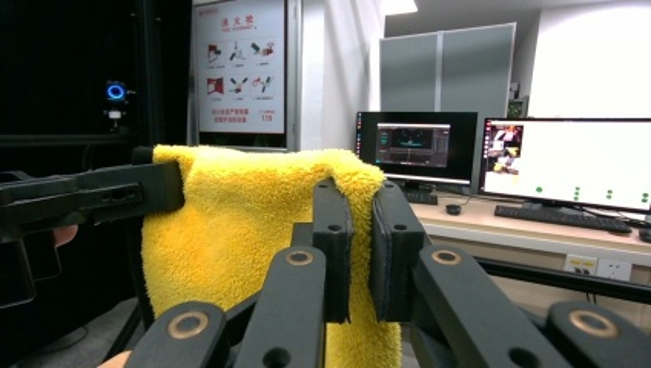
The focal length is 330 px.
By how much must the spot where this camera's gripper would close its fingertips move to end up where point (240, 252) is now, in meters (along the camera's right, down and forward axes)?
(-0.043, 0.022, 0.024)

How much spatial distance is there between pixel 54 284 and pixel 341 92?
63.13 inches

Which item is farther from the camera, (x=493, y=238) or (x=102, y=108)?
(x=102, y=108)

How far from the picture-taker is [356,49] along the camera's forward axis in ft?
5.825

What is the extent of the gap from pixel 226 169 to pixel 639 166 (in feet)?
5.421

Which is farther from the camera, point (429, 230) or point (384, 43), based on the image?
point (384, 43)

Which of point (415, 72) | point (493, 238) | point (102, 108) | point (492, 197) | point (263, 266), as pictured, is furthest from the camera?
point (415, 72)

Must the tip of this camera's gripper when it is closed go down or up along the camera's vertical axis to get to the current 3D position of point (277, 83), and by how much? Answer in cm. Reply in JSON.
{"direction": "up", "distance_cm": 45.9}

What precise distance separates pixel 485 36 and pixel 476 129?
0.501 metres

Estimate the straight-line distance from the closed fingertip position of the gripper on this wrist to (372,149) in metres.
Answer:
1.746

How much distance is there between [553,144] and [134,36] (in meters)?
1.827

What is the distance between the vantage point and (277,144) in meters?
1.557

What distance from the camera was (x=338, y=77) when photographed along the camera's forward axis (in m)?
1.578

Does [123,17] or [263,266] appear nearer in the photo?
[263,266]

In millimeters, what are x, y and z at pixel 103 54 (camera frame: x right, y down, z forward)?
(-928, -543, 1388)

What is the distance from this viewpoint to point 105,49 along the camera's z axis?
4.559 ft

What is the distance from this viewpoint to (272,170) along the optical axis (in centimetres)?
13.1

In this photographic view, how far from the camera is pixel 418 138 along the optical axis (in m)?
1.706

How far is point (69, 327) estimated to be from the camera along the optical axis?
1.591 meters

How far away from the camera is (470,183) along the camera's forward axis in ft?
5.298

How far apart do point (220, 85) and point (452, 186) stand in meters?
1.286

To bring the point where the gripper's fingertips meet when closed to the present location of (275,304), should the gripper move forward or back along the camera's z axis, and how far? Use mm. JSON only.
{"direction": "back", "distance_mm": 60}

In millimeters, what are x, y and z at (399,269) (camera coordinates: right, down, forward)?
(17, 20, 76)

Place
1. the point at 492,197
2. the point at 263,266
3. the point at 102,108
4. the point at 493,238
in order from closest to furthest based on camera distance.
1. the point at 263,266
2. the point at 493,238
3. the point at 102,108
4. the point at 492,197

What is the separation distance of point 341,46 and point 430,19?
2.504m

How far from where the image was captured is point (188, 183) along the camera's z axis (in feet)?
0.528

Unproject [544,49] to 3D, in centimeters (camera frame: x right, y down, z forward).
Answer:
(196.9, -120.3, 297.0)
